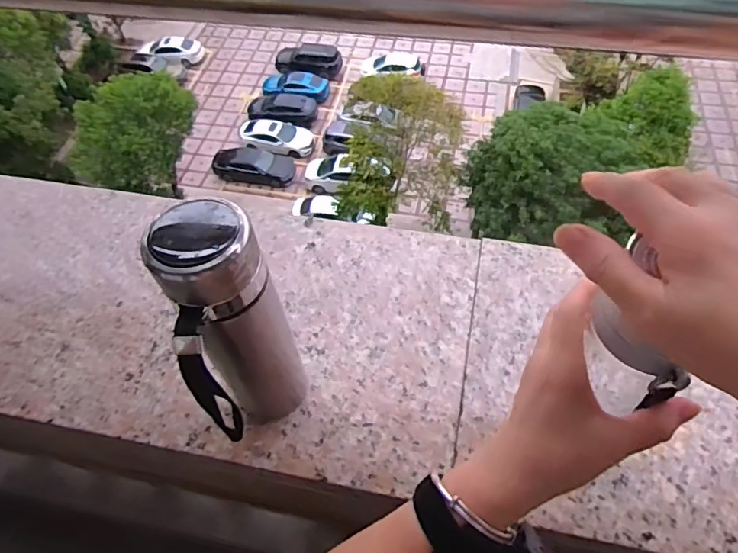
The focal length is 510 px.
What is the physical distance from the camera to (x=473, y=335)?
1.680 ft

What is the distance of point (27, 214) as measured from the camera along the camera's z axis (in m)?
0.66

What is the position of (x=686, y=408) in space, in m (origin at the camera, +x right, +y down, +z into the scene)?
(0.187, 0.078, 0.294)

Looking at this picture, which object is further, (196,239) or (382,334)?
(382,334)

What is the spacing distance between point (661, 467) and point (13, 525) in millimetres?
1682

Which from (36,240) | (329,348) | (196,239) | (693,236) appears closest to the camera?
(693,236)

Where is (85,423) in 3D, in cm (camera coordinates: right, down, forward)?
(-26.4, 13.8, 48.3)

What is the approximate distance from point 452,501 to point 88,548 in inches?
61.48

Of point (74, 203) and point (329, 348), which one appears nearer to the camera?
point (329, 348)

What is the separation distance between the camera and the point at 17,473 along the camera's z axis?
57.12 inches

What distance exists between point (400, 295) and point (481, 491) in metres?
0.27

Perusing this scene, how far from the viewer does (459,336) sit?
0.51 meters

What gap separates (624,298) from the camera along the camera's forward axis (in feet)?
0.74

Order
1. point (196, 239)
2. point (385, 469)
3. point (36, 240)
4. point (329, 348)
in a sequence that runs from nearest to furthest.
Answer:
point (196, 239), point (385, 469), point (329, 348), point (36, 240)

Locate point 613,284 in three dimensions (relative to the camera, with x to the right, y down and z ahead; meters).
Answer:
(0.112, 0.004, 0.230)

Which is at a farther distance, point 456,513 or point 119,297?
point 119,297

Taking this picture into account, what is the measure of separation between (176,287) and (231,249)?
4.3 centimetres

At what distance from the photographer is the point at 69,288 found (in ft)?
1.91

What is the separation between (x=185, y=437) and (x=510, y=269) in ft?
1.21

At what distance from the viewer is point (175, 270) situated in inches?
11.77

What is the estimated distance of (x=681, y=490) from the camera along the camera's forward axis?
1.364ft

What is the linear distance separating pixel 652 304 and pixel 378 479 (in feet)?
0.97

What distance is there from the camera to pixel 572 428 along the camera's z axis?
29.8cm
